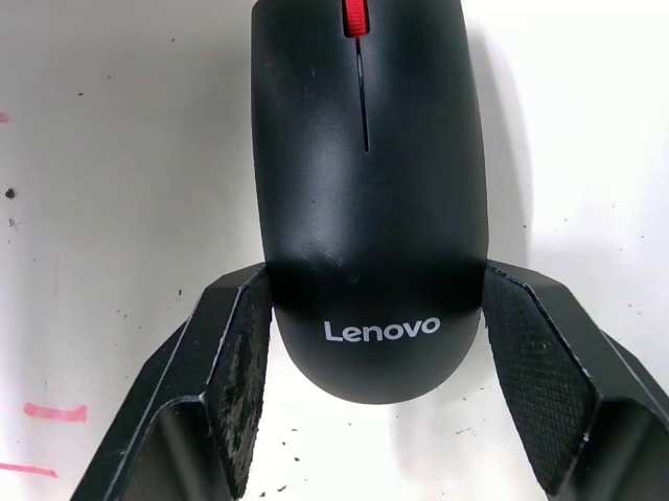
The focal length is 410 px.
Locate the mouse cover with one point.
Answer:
[368,197]

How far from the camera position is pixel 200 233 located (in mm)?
129

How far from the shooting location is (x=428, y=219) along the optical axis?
9.3 cm

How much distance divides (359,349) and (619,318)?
3.49 inches

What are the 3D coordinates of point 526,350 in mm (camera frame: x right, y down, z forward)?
(37, 19, 77)

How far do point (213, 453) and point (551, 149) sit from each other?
12.2cm

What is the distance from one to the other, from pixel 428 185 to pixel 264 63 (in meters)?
0.05

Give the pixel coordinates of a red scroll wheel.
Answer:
[356, 14]

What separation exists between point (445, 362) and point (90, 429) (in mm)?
118

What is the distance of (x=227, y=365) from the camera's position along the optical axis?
0.07 meters

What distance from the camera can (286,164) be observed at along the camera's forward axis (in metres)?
0.10

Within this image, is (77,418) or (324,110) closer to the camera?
(324,110)

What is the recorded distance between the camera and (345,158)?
0.10 meters

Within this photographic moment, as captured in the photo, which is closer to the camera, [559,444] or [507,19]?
[559,444]

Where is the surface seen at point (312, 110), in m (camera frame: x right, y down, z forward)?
(-0.005, -0.033, 0.098)

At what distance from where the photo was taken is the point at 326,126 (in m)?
0.10

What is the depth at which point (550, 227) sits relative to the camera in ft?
0.41

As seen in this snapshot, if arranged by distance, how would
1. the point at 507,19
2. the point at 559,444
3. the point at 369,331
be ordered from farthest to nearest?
the point at 507,19
the point at 369,331
the point at 559,444

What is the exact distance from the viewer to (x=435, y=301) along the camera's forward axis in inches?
3.59
